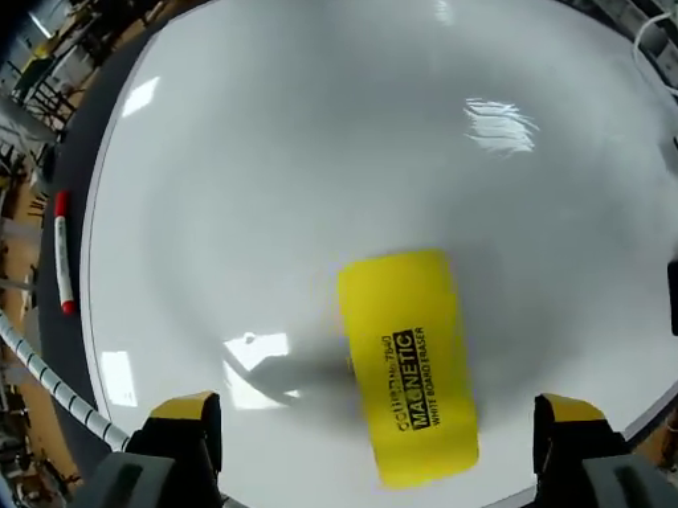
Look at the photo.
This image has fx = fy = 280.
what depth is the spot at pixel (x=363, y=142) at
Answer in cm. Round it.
Close to 16 centimetres.
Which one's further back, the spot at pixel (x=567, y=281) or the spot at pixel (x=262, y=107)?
That would be the spot at pixel (x=262, y=107).
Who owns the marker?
Can't tell from the photo.
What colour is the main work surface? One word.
White
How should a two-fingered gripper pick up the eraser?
Grip it across its narrow sides.
